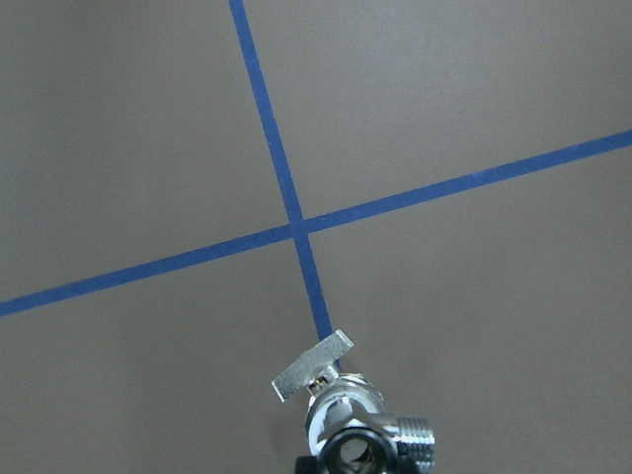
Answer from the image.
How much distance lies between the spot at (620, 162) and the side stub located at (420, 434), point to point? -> 24.6 centimetres
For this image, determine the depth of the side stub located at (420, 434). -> 16.7 centimetres
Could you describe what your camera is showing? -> A shiny metal valve with a small flat handle and a threaded outlet sits at the bottom of the view, in front of a plain grey surface crossed by blue lines.
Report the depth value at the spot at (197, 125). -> 33.2 centimetres
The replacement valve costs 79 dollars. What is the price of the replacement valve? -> 79 dollars
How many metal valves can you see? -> Just one
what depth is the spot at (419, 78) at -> 32.4 centimetres
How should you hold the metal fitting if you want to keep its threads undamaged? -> Grip it by its smooth body and keep your jaws off the threaded end.
